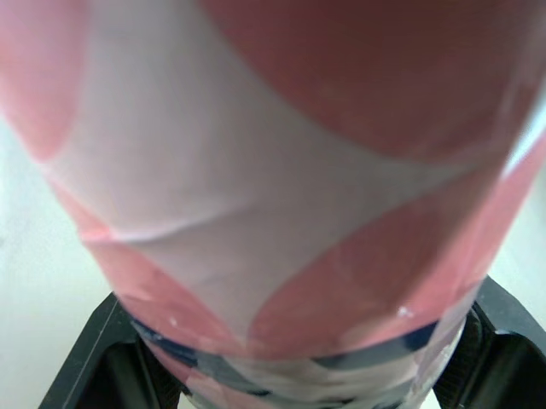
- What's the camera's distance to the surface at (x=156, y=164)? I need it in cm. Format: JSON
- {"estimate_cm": 6.5}
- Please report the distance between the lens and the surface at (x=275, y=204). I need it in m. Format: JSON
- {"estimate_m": 0.063}
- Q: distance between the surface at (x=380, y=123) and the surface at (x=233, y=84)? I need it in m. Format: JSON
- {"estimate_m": 0.028}
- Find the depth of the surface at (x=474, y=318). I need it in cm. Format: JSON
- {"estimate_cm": 6.3}
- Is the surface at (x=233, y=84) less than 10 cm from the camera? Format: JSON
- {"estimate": true}
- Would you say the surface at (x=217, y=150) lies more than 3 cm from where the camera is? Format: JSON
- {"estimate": true}
